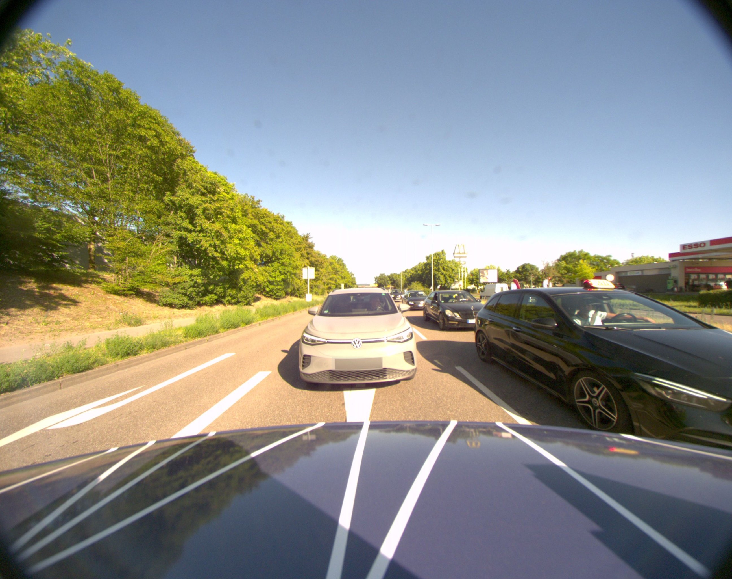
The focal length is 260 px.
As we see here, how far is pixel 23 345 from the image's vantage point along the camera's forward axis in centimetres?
733

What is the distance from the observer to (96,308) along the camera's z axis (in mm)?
11152

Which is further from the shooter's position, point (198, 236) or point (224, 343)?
point (198, 236)

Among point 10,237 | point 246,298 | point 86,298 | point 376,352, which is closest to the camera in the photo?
point 376,352

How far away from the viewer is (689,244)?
27.8m

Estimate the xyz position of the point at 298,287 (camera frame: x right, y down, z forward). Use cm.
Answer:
(-980, -71, 3650)

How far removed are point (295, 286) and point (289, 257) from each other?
7855 mm

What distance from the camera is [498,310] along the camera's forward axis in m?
4.95

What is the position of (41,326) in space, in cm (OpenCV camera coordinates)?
(-1094, 113, 863)

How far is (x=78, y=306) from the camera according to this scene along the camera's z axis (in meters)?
10.7

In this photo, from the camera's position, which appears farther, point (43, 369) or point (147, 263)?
point (147, 263)

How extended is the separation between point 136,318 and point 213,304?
6.99 m

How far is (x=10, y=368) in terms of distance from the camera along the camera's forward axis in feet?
17.9

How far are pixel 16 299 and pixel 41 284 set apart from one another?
2088 millimetres

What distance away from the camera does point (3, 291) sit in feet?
30.9

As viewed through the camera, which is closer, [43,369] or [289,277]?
[43,369]

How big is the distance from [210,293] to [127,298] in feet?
14.0

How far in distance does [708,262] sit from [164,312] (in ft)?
198

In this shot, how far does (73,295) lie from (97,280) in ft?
10.8

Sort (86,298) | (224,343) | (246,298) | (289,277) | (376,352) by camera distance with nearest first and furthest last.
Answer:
(376,352) < (224,343) < (86,298) < (246,298) < (289,277)

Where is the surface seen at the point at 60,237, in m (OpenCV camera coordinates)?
(-12.33, -2.19, 10.34)

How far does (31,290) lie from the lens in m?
10.3

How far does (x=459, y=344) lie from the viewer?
25.0 ft
